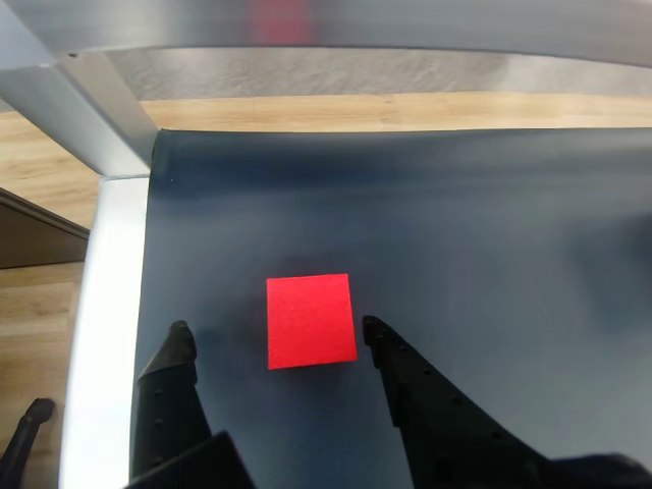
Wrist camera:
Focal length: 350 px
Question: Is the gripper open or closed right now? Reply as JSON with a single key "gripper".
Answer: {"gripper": "open"}

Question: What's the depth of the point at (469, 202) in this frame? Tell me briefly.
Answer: The camera is 20.4 centimeters from the point at (469, 202).

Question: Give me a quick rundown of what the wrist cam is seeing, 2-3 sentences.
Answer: A flat red square sits on a dark blue-grey surface, with black gripper fingers coming in from the bottom of the frame. A silver metal frame runs along the left side and across the top. Light wood-look flooring is visible beyond it.

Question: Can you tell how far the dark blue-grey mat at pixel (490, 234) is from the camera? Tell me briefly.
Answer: It's roughly 19.8 centimeters from the lens.

